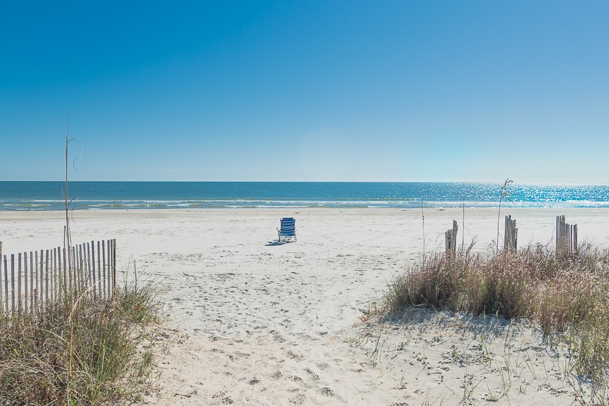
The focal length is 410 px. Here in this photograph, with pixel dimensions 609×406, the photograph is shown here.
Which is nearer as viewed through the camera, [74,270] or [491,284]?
[74,270]

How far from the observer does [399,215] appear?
28.5 metres

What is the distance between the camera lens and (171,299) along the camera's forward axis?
7.21 meters

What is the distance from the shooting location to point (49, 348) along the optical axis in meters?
3.32

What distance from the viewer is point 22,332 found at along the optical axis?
344cm

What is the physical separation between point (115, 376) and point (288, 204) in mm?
38956

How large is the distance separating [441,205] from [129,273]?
38361 millimetres

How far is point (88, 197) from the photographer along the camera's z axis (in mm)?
51833

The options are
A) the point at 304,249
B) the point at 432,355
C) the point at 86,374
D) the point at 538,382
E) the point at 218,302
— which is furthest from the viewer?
the point at 304,249

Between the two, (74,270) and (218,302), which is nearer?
(74,270)

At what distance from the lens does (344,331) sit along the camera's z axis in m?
5.77

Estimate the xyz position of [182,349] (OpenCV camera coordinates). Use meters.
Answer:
(-1.50, 1.80, 4.90)

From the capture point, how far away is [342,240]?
1616 cm

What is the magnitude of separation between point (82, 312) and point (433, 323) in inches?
172

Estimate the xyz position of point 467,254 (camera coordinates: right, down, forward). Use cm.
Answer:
(253, 82, 654)

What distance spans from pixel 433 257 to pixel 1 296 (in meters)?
6.40

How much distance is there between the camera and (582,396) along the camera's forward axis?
3.68 m

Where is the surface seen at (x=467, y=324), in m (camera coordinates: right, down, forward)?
(2.17, 1.64, 5.56)

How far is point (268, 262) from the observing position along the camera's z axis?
11253 millimetres

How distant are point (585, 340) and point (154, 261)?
31.3 ft

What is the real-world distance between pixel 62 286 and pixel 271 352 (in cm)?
247

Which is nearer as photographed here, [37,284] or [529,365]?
[529,365]

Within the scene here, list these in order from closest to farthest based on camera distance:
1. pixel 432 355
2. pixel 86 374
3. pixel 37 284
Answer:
pixel 86 374, pixel 432 355, pixel 37 284
